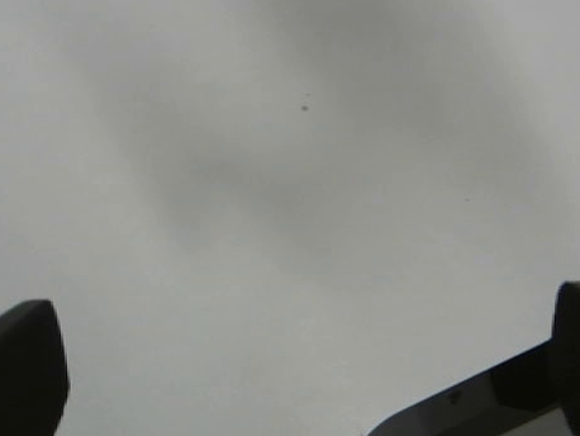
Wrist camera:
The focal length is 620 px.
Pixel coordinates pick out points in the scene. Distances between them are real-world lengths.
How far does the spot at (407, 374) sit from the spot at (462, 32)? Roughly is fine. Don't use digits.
Six inches.
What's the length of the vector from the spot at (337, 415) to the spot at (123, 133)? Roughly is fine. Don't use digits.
Six inches.
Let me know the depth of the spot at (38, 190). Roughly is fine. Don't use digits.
Eleven inches.
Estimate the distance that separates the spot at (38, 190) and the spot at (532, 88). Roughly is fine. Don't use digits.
Eight inches.
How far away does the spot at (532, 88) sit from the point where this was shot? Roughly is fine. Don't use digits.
Ten inches.
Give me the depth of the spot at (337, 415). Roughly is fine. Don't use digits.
Eleven inches.
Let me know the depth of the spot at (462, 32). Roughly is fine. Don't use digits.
Ten inches.
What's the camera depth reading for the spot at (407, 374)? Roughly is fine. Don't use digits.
Eleven inches.
